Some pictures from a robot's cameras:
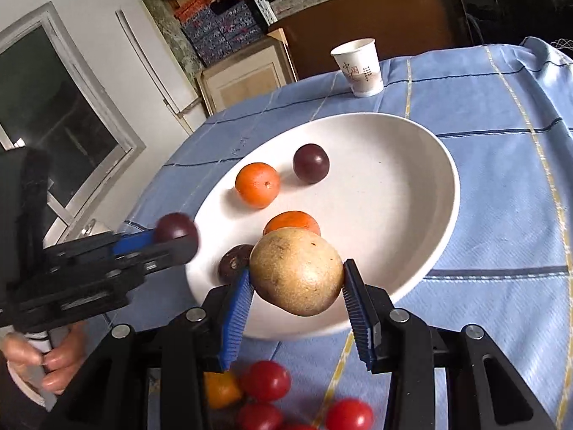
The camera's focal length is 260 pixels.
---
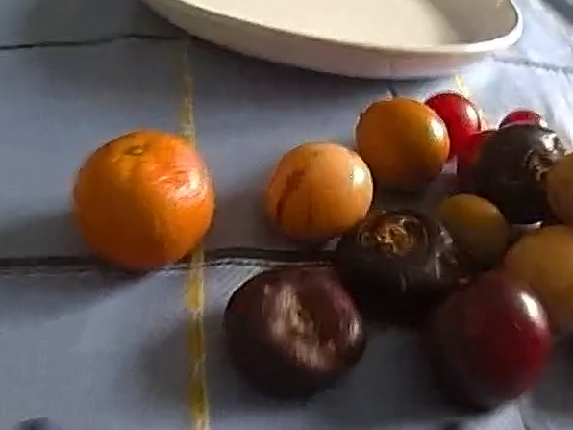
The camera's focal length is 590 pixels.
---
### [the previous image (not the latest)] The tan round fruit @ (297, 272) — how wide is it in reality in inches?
Maybe 1.8 inches.

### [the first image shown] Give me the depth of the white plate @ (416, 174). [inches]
Somewhere near 8.4 inches.

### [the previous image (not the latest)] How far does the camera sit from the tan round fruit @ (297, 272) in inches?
Close to 4.1 inches.

